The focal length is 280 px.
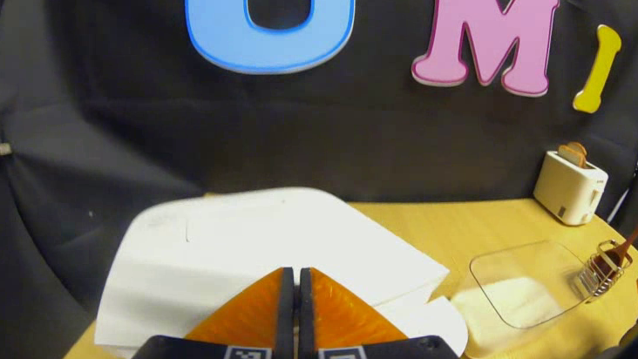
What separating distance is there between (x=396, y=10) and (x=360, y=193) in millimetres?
436

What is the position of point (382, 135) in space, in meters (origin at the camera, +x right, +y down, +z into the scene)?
(0.125, -0.096, 0.530)

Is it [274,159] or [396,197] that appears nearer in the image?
[274,159]

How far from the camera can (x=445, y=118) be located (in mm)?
506

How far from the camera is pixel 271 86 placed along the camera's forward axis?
0.449m

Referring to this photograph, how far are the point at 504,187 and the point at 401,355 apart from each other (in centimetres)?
74.4

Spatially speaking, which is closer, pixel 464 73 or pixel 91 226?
pixel 464 73

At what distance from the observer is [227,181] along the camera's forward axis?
59.5 centimetres

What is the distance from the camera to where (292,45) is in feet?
1.297

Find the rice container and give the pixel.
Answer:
(520, 294)

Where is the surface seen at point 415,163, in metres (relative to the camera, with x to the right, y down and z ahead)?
(0.210, -0.036, 0.582)

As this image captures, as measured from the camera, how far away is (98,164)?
1.644 ft

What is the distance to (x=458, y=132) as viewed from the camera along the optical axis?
52.9 centimetres

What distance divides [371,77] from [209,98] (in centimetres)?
29.5

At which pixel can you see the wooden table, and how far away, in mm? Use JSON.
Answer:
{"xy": [437, 224], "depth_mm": 598}

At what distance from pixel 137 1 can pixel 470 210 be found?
0.898 meters

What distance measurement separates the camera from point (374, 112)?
0.493 meters

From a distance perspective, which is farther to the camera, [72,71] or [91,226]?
[91,226]

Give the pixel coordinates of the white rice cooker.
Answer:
[228,250]

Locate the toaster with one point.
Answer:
(570, 185)

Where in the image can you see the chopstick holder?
(601,269)

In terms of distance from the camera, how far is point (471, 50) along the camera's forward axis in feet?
1.325
